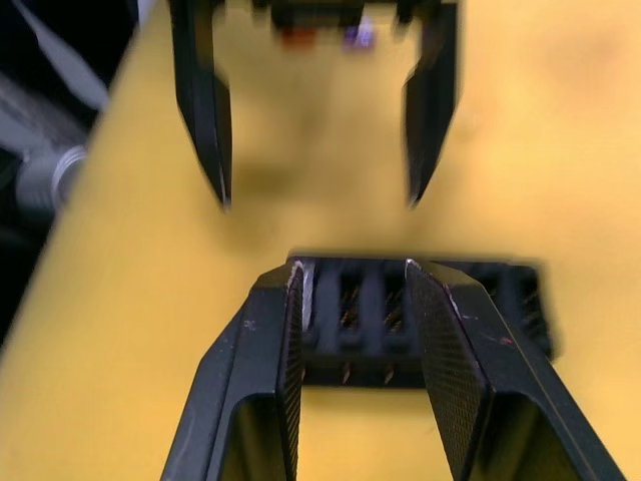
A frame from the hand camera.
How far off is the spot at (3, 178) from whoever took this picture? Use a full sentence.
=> The spot at (3, 178) lies at roughly 313 millimetres from the camera.
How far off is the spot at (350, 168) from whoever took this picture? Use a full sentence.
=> The spot at (350, 168) lies at roughly 189 millimetres from the camera.
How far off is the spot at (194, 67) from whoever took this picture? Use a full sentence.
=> The spot at (194, 67) lies at roughly 138 millimetres from the camera.
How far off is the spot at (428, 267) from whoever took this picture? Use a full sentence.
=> The spot at (428, 267) lies at roughly 92 millimetres from the camera.
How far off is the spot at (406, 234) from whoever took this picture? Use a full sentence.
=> The spot at (406, 234) lies at roughly 174 millimetres from the camera.
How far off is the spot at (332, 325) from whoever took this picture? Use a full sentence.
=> The spot at (332, 325) lies at roughly 128 millimetres from the camera.
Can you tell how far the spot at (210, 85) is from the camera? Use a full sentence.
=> In this image, the depth of the spot at (210, 85) is roughly 140 millimetres.
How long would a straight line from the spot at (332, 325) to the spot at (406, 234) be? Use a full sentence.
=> The estimated distance from the spot at (406, 234) to the spot at (332, 325) is 65 millimetres.
